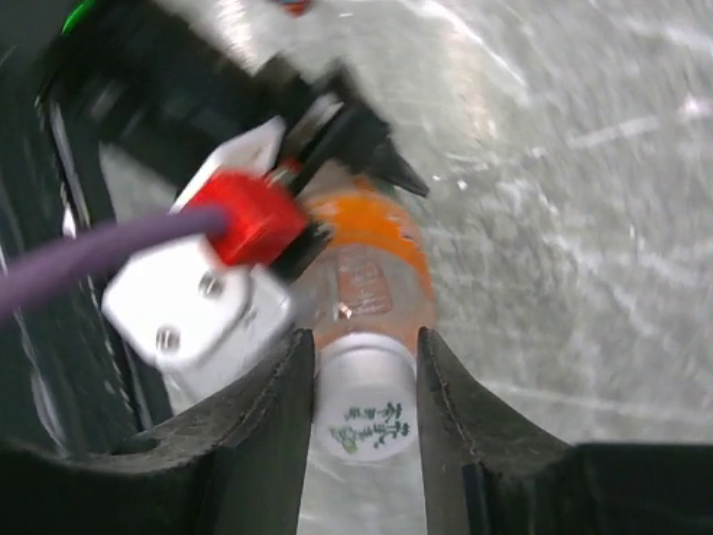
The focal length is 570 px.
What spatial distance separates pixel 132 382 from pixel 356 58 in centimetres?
29.8

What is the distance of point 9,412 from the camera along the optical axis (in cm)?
46.3

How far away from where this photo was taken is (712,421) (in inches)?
15.29

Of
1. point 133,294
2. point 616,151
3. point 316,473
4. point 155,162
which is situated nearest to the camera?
point 316,473

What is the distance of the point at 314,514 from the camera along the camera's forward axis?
0.219 feet

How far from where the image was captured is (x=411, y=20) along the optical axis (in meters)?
0.39

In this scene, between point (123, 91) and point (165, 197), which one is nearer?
point (123, 91)

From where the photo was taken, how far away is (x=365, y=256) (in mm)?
174

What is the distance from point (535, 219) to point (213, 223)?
1.036 ft

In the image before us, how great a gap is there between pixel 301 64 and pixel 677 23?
0.26 m

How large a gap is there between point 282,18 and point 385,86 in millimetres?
87

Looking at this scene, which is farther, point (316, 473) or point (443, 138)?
point (443, 138)

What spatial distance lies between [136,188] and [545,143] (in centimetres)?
29.9

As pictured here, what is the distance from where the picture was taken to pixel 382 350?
12.3 centimetres

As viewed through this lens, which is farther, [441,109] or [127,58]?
[441,109]

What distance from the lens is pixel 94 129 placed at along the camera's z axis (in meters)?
0.20

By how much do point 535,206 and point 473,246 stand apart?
0.05 m

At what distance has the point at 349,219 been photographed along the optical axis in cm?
18.0

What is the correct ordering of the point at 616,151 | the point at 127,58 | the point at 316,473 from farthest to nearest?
the point at 616,151 > the point at 127,58 > the point at 316,473

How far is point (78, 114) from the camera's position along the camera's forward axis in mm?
194

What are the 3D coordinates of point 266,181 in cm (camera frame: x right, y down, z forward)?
(-2.1, -2.0, 13.4)

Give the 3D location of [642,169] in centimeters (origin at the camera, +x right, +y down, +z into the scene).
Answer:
(19.5, -6.7, 37.7)

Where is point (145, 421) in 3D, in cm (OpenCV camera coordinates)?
(-16.6, 12.1, 45.2)
